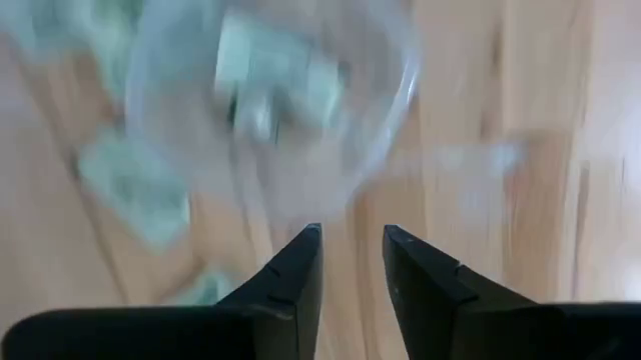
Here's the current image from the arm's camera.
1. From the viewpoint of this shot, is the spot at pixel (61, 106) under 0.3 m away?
yes
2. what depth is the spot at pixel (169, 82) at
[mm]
approx. 153 mm
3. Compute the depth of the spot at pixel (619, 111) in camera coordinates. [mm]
approx. 172 mm
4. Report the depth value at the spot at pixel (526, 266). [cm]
approx. 19.5 cm
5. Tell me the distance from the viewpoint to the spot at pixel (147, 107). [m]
approx. 0.158 m
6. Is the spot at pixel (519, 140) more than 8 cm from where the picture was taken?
yes
